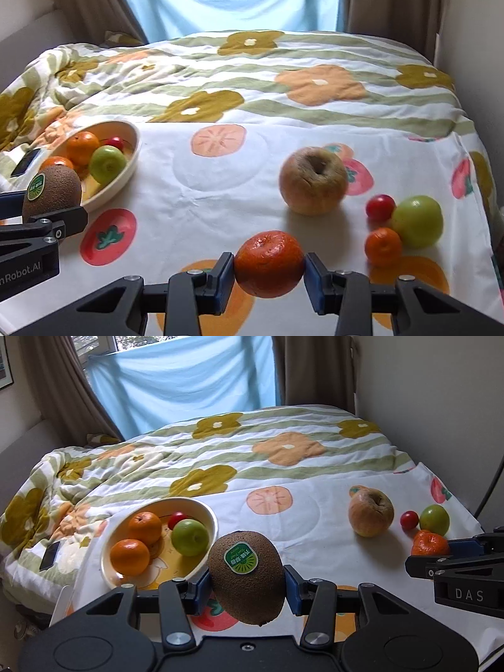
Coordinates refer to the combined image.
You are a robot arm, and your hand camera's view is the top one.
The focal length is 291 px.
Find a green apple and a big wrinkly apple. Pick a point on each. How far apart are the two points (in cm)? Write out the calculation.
Green apple: at (417, 220), depth ~ 24.6 cm
Big wrinkly apple: at (313, 181), depth ~ 27.0 cm
Difference across the image ~ 10.5 cm
Depth difference = 27.0 - 24.6 = 2.4 cm
Total distance = sqrt(difference across the image**2 + depth difference**2) = sqrt(10.5**2 + 2.4**2) = 10.8 cm
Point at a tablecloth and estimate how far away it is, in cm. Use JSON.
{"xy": [200, 184], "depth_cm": 35.3}
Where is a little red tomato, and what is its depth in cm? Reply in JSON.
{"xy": [380, 208], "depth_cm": 28.4}
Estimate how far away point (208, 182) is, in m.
0.36
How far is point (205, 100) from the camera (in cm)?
83.4
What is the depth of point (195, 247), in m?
0.29
